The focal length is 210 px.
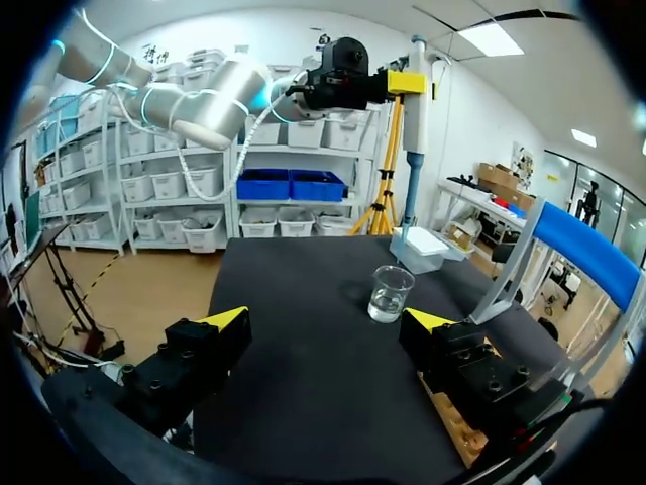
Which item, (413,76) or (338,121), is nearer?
(413,76)

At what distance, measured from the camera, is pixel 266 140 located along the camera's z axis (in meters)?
1.419

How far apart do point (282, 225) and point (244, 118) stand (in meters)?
1.463

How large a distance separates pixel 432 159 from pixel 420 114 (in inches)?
105.52

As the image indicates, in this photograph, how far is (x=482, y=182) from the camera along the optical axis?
2625mm

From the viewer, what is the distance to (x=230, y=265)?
43.5 cm

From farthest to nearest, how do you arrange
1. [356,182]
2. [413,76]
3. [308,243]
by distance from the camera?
[356,182] → [308,243] → [413,76]

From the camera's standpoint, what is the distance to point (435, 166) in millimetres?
2440

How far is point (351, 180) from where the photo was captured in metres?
2.259

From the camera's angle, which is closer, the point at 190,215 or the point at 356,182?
the point at 190,215

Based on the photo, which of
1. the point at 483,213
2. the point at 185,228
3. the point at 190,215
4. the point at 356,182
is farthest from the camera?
the point at 483,213

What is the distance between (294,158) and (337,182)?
0.576m

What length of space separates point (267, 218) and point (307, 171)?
627 mm

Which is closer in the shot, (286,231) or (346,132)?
(346,132)

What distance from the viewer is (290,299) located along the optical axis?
36.9 centimetres

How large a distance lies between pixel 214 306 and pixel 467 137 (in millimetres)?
3389

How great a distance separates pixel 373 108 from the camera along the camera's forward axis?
146.5 cm

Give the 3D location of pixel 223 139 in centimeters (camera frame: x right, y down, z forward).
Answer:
(-16.2, -15.0, 28.0)

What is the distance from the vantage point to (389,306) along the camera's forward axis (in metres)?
0.316

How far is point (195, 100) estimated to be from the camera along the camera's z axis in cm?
23.1

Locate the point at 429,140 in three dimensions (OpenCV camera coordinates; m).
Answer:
(1.279, -1.193, 2.259)

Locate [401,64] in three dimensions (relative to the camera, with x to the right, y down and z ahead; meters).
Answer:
(0.544, -1.268, 1.117)

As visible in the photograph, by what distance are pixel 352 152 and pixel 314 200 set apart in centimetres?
49.7
